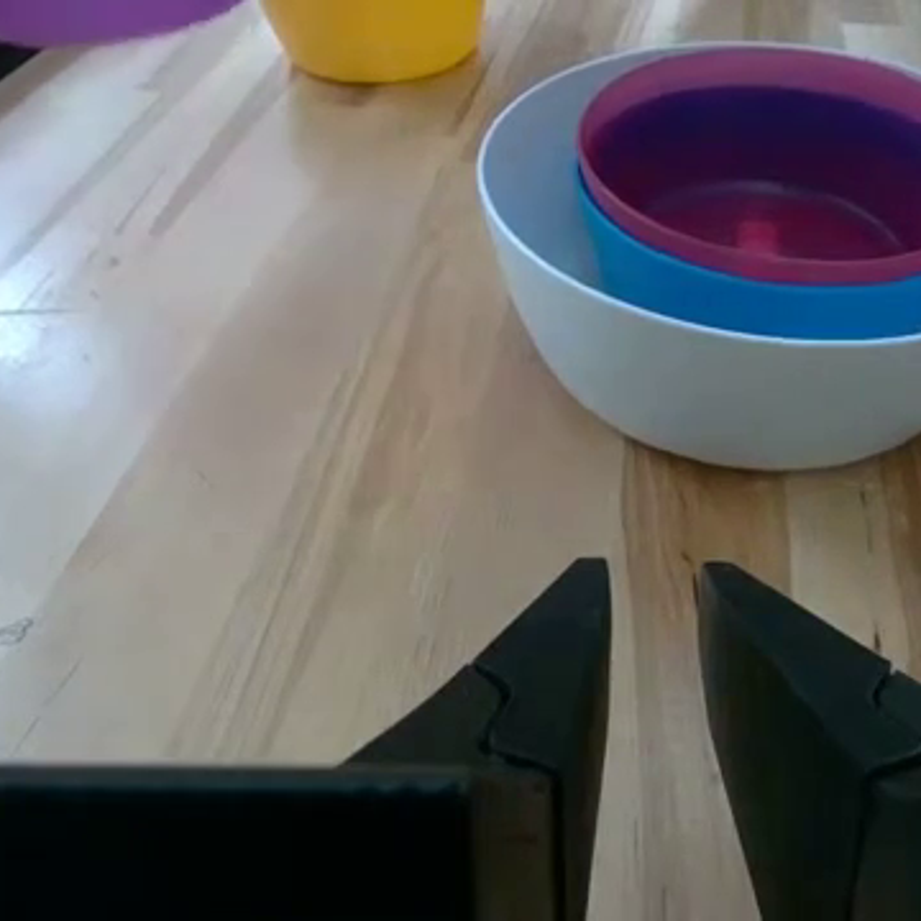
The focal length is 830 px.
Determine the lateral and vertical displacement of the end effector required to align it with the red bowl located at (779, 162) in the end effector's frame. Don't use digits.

right six centimetres and up six centimetres

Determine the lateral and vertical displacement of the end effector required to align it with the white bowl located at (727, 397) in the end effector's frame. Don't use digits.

right two centimetres and up one centimetre

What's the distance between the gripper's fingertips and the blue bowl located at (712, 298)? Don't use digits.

eleven centimetres

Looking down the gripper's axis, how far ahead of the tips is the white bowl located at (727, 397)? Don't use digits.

nine centimetres

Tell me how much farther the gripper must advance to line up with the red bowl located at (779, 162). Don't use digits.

twenty-one centimetres

